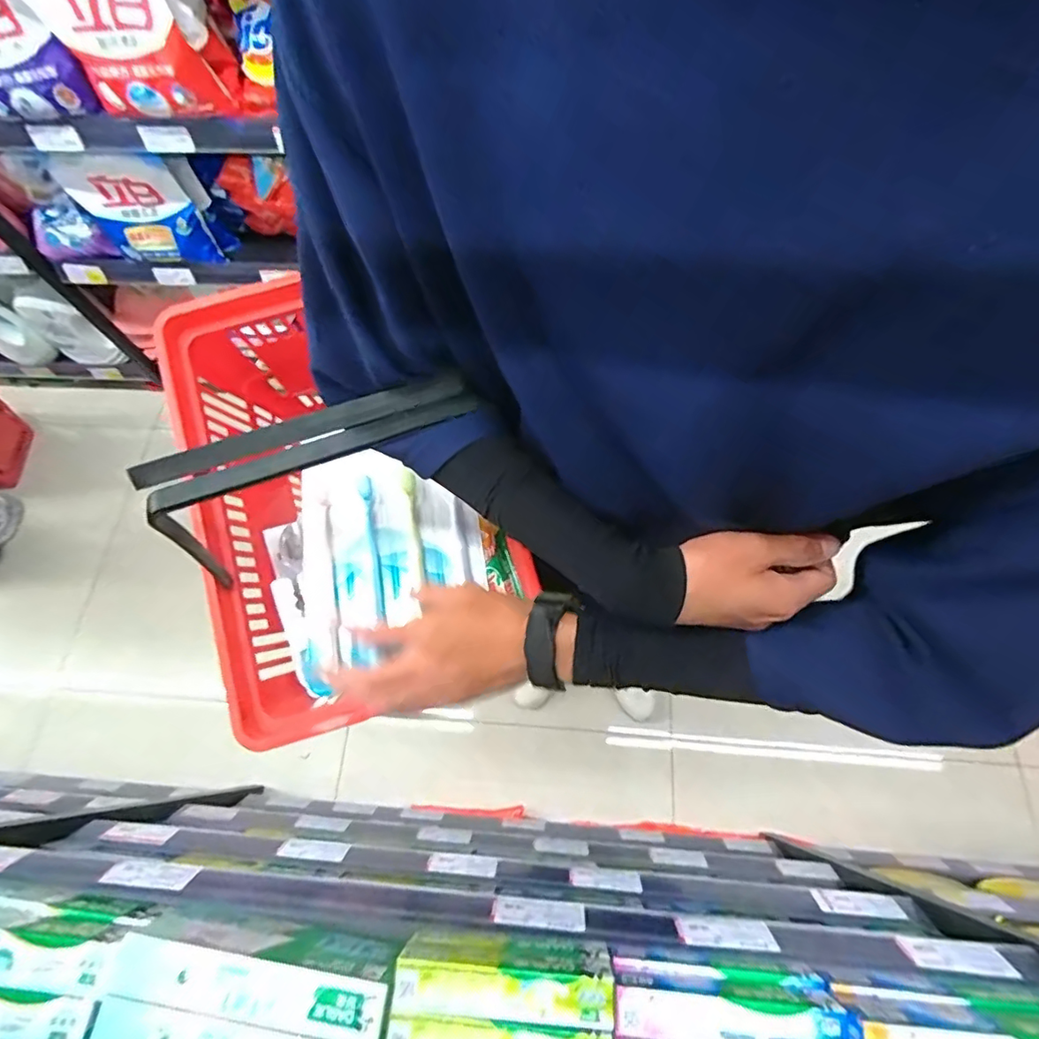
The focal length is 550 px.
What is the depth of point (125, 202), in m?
1.10
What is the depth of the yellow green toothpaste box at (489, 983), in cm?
48.1
